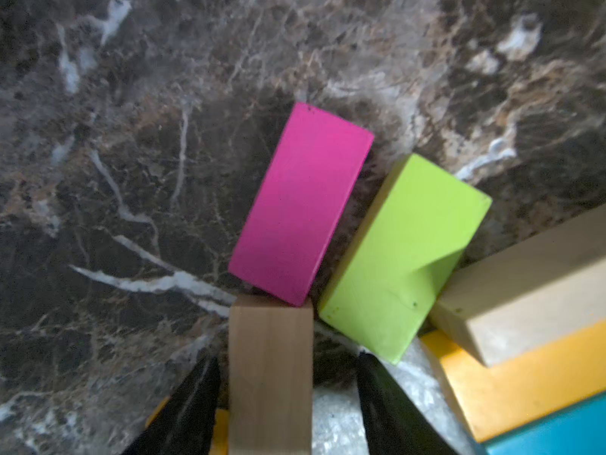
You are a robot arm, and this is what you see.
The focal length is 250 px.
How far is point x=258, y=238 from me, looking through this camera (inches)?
3.4
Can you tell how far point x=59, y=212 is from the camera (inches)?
3.9
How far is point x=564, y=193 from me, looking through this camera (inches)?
4.0
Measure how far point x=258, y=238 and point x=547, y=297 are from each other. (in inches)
3.2
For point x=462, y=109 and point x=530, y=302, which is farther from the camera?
point x=462, y=109
